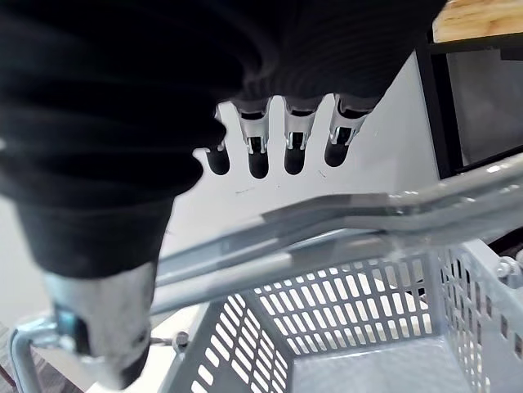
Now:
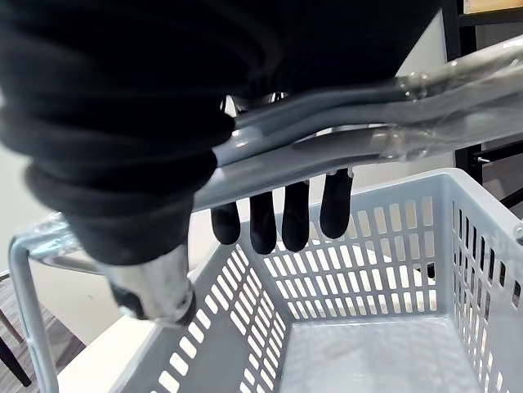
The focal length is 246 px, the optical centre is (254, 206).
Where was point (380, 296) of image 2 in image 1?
[377, 324]
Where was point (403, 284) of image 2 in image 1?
[398, 311]
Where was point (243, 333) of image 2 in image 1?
[247, 381]
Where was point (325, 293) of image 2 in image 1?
[324, 326]
